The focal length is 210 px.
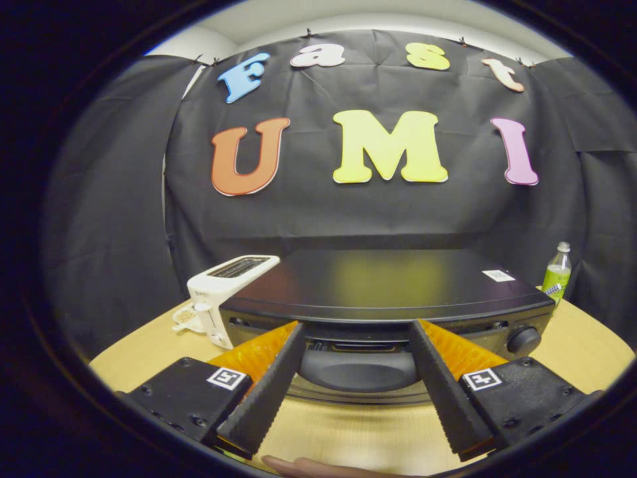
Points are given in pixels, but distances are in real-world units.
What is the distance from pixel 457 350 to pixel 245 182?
0.682 meters

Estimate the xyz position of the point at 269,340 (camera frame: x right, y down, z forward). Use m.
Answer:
(-0.034, 0.073, 0.119)

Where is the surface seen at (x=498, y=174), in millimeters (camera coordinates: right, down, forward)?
(519, -230, 434)

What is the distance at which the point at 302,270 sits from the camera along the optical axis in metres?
0.273

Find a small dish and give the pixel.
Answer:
(185, 317)

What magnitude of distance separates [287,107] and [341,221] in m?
0.499

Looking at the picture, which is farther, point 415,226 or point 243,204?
point 243,204

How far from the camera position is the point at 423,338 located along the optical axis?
0.103 metres

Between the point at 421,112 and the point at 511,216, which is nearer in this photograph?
the point at 511,216

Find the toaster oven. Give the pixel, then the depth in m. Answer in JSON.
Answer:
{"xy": [388, 286], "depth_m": 0.202}

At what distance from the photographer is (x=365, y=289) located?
0.666 ft

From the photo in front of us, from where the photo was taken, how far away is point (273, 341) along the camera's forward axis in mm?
119

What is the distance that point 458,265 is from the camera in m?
0.230

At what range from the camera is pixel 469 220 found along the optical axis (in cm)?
48.0

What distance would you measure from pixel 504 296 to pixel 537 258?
0.638m

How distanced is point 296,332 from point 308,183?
519mm

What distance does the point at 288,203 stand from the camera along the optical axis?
59.9cm

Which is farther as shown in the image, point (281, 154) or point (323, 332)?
point (281, 154)

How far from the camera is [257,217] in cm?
61.9
